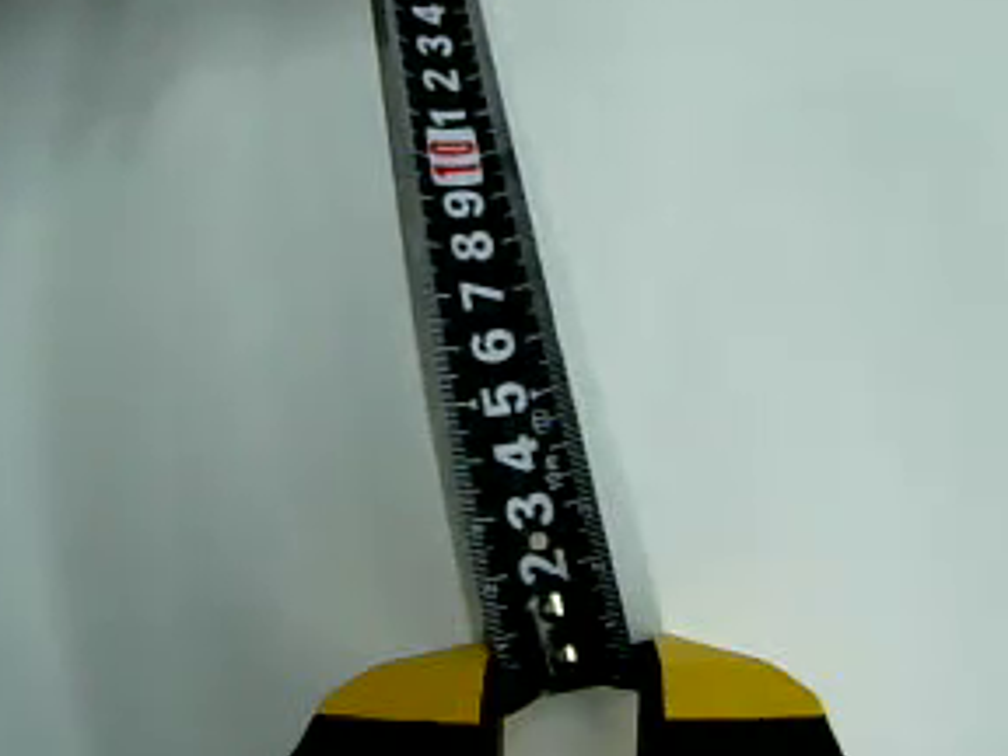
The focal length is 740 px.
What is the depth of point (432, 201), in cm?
13.6
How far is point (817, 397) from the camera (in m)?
0.140
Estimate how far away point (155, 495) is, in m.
0.137
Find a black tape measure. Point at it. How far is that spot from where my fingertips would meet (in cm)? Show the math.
Where the fingertips would meet: at (593, 617), depth ≈ 12.5 cm
Black tape measure: at (512, 453), depth ≈ 11.9 cm
Forward = object depth - fingertip depth = 11.9 - 12.5 = -0.6 cm
Right of the fingertips ≈ -1.4 cm
Down from the fingertips ≈ -3.3 cm
Distance = sqrt(forward^2 + right^2 + down^2) = sqrt((-0.6)^2 + (-1.4)^2 + (-3.3)^2) = 3.6 cm
